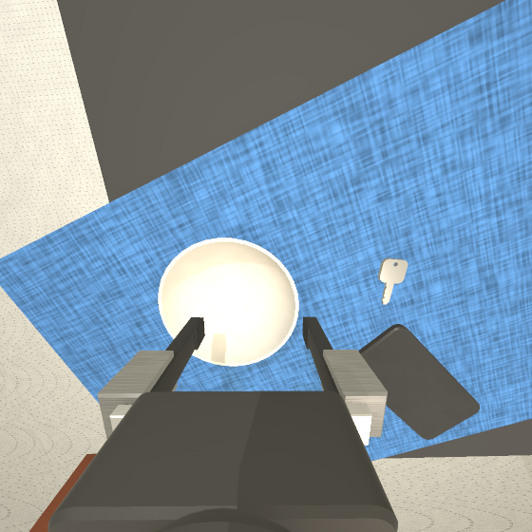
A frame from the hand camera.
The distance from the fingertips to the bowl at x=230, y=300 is 5 cm.
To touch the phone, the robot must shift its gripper 18 cm to the right, 9 cm down and 4 cm forward.
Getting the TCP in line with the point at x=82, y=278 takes 18 cm to the left and 3 cm up.
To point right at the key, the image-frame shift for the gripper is up.
